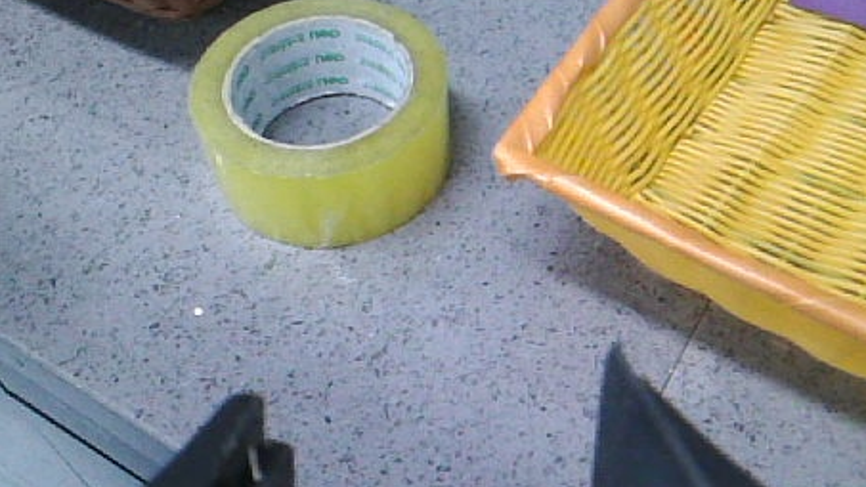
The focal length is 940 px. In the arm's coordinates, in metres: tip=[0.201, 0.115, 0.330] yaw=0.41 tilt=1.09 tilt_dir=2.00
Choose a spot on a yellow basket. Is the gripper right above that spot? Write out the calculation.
Yellow basket: at (830, 176)
Spot straight below the gripper: below the picture
Error right in the picture ≈ 0.158 m
Error up in the picture ≈ 0.218 m
Picture right, in the arm's axes = (cos(yaw), sin(yaw)) = (cos(0.41), sin(0.41)) = (0.917, 0.399)
Picture up, in the arm's axes = (-sin(yaw), cos(yaw)) = (-0.399, 0.917)
Move = error right · picture right + error up · picture up = 0.158 · (0.917, 0.399) + 0.218 · (-0.399, 0.917) = (0.058, 0.263) m
New position = tip + move = (0.201, 0.115) + (0.058, 0.263) = (0.259, 0.378) m
Distance to move = √(0.058² + 0.263²) = 0.269 m
Lined up (within 0.02 m)? 0.269 ≥ 0.02, so no
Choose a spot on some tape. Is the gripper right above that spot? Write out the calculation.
Tape: at (345, 191)
Spot straight below the gripper: below the picture
Error right in the picture ≈ -0.044 m
Error up in the picture ≈ 0.200 m
Picture right, in the arm's axes = (cos(yaw), sin(yaw)) = (cos(0.41), sin(0.41)) = (0.917, 0.399)
Picture up, in the arm's axes = (-sin(yaw), cos(yaw)) = (-0.399, 0.917)
Move = error right · picture right + error up · picture up = -0.044 · (0.917, 0.399) + 0.200 · (-0.399, 0.917) = (-0.120, 0.166) m
New position = tip + move = (0.201, 0.115) + (-0.120, 0.166) = (0.081, 0.281) m
Distance to move = √((-0.120)² + 0.166²) = 0.205 m
Lined up (within 0.02 m)? 0.205 ≥ 0.02, so no
